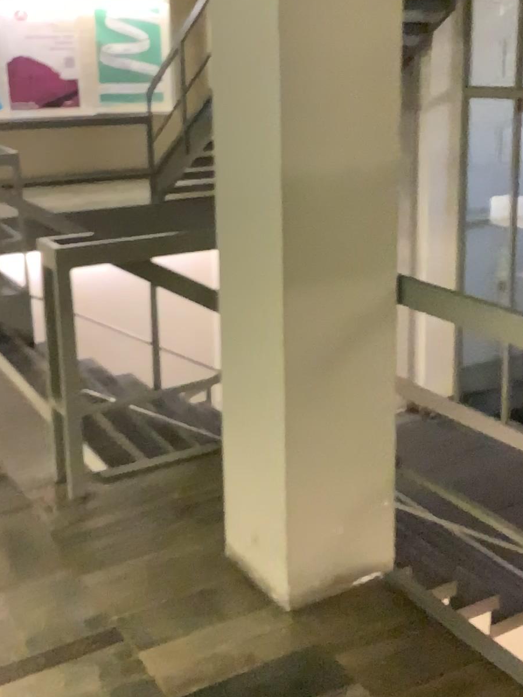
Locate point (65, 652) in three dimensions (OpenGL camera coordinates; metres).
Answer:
(-0.50, -0.78, -2.50)

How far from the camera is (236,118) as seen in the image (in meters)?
2.47

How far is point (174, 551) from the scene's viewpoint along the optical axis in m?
2.96

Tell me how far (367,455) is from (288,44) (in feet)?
3.83

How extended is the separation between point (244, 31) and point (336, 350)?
0.88 metres

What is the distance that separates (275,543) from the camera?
2.69 meters

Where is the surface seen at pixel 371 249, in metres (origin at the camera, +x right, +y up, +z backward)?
(0.30, 0.27, -2.51)

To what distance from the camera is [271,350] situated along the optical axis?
251 cm

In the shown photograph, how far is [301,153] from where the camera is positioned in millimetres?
2314

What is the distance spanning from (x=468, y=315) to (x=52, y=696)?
54.2 inches

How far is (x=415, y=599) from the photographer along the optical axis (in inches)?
105

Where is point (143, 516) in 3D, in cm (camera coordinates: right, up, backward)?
(-39, -55, -318)

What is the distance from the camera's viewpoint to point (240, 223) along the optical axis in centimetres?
254

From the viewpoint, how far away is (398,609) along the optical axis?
2.64 metres

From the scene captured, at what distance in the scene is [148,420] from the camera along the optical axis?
156 inches
